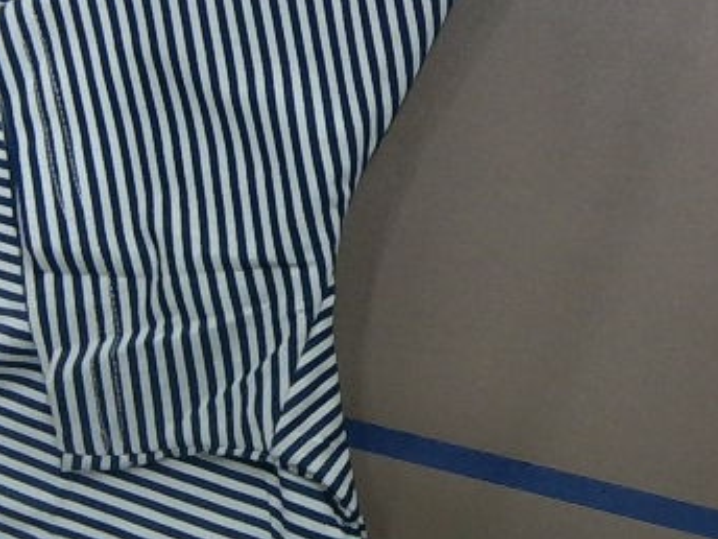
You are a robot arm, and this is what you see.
Operator: How far from the camera would you say the surface at (x=326, y=57) is? Tell me briefly.
Robot: Depth: 332 mm.
Operator: depth of the surface at (x=61, y=157)
Tell me briefly.
Robot: Roughly 339 mm from the viewpoint.
Operator: Can you tell how far the surface at (x=662, y=49) is from the camera? Answer in a sentence.
Robot: That's 324 mm.
Operator: For this image, determine the depth of the surface at (x=186, y=86). Answer in a sentence.
Robot: I'd say 338 mm.
Operator: Give me the range from the camera to the surface at (x=253, y=103). Answer in a sentence.
Robot: It's roughly 333 mm from the lens.
Operator: what depth is the surface at (x=443, y=239) at
Tell me briefly.
Robot: About 331 mm from the camera.
Operator: Estimate how far the surface at (x=186, y=86) lies from the surface at (x=662, y=49) in the physical scene. Tell me briefly.
Robot: Just about 164 mm.
Operator: I'd like to know the distance between the surface at (x=253, y=103) and the surface at (x=443, y=239). Answer in a sentence.
Robot: I'd say 80 mm.
